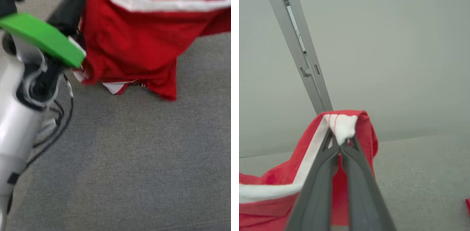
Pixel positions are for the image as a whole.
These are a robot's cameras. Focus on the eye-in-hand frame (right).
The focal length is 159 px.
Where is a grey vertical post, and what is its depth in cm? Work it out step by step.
Pixel: (302, 58)
Edge pixels: (292, 58), (314, 50)
Span in pixels = √((314 − 292)² + (58 − 50)²) = 23 px
True span ≈ 8.0 cm
Depth = focal length × true span ÷ span in pixels = 159 × 8.0 ÷ 23 = 55.3 cm
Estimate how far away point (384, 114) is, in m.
0.633
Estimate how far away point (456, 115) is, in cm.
59.5
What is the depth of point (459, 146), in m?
0.335
